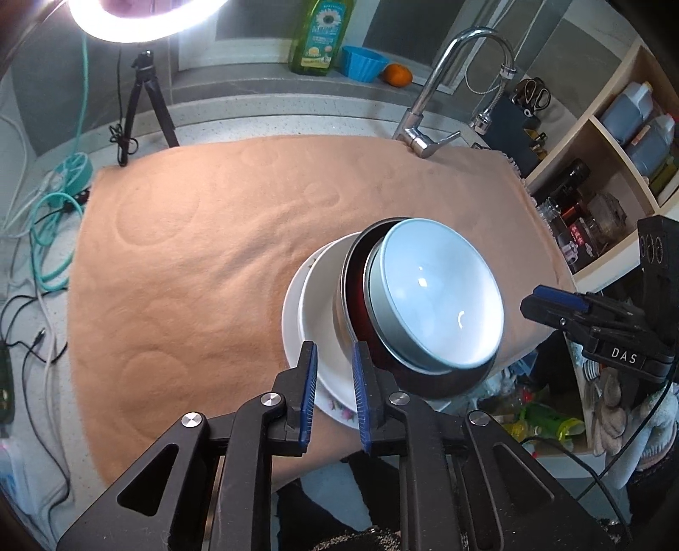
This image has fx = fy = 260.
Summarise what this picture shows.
A black gripper with blue-edged jaws is held over a stack of bowls and plates on a brown mat, with a tap, a bottle and shelves around the counter.
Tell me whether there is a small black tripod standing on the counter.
Yes, a small black tripod is standing on the counter.
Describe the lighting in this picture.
Bright, with a glowing lamp at the top left
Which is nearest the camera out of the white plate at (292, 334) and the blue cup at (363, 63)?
white plate
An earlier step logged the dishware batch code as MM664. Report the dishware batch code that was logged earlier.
MM664
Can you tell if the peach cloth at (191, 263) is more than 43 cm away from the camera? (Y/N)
N
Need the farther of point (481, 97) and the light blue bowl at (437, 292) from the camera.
point (481, 97)
